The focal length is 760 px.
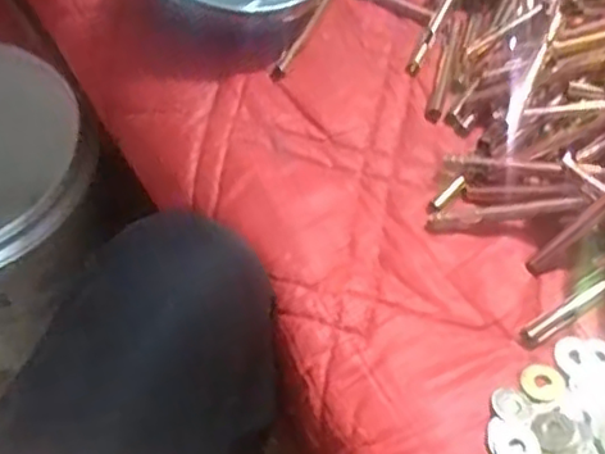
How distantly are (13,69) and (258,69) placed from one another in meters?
0.45

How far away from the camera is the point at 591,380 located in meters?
0.40

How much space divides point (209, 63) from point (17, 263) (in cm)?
29.9

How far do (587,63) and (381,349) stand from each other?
0.730 ft

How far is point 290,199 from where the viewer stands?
45.5cm

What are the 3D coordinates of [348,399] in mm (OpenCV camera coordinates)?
(23, 88, 392)

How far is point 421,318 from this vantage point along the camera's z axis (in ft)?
1.36

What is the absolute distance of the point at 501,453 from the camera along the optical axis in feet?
1.23

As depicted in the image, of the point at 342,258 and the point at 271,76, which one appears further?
the point at 271,76

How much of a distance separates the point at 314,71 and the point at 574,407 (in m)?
0.26

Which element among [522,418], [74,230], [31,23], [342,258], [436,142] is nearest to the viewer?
[522,418]

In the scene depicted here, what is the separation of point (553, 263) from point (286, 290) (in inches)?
5.97

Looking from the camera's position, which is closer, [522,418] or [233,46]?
[522,418]

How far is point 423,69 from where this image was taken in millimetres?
509

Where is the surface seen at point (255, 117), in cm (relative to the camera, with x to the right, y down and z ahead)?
(-3.0, -7.0, 48.2)

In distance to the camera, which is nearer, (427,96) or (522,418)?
(522,418)

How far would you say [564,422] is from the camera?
384 millimetres

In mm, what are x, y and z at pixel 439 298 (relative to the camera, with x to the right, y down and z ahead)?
(75, 39, 421)

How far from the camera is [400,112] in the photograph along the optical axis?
0.50 metres

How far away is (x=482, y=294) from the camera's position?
426 mm

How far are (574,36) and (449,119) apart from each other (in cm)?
9.2

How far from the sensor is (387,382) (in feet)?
1.29

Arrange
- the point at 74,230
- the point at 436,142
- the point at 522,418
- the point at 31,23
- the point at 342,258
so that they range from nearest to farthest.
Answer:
the point at 522,418 < the point at 342,258 < the point at 436,142 < the point at 74,230 < the point at 31,23
